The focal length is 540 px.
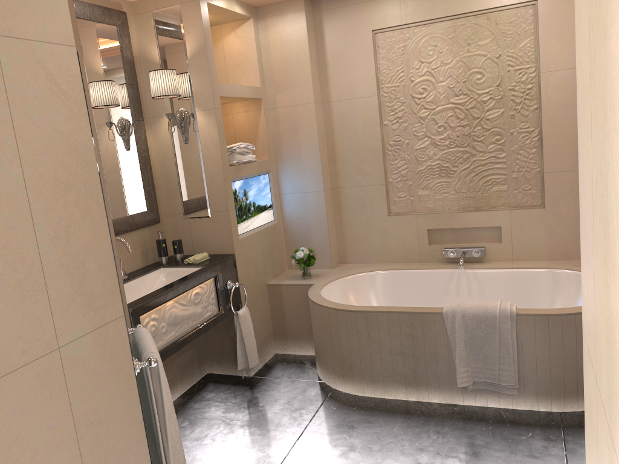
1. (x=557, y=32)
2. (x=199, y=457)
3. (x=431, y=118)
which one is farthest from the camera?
(x=431, y=118)

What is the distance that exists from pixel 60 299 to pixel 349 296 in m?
2.84

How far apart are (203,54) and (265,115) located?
2.61 ft

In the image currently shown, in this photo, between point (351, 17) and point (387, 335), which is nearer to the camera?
point (387, 335)

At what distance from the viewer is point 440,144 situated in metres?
3.77

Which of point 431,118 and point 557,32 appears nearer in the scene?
point 557,32

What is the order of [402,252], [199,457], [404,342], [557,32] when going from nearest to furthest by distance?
[199,457] < [404,342] < [557,32] < [402,252]

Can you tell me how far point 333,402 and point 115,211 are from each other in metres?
1.70

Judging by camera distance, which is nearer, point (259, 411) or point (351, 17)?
point (259, 411)

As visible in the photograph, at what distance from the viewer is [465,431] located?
2.70 m

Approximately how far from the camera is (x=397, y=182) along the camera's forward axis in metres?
3.94

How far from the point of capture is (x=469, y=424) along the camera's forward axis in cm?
276

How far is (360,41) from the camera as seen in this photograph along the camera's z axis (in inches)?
150

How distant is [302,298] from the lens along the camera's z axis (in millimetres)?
3784

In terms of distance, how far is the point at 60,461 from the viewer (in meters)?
1.12

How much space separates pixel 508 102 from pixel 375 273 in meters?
1.48

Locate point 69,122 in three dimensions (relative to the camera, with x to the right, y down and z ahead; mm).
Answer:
(-528, -241, 1177)

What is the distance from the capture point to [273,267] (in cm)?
398

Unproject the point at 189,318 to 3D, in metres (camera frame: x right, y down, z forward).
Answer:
(-0.66, 0.47, 2.94)

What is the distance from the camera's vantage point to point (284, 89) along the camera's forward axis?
3.92 metres

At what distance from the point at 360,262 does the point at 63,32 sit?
3.18 m

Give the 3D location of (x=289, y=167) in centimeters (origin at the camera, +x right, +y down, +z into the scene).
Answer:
(-15, -49, 403)

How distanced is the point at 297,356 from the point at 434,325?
1.28 meters
